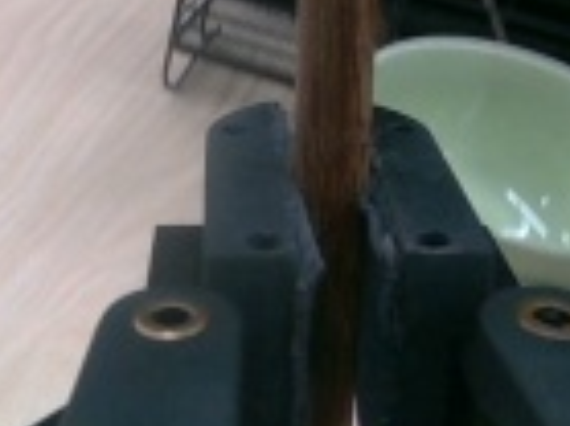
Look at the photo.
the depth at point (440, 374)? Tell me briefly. About 0.082 m.
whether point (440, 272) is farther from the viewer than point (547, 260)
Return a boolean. false
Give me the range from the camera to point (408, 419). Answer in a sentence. I'd say 0.083 m.
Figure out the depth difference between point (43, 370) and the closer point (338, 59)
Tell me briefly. Approximately 0.206 m.
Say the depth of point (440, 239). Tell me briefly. Somewhere near 0.082 m.
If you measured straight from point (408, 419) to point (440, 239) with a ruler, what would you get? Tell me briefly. 0.017 m or so.
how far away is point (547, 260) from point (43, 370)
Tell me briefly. roughly 0.163 m
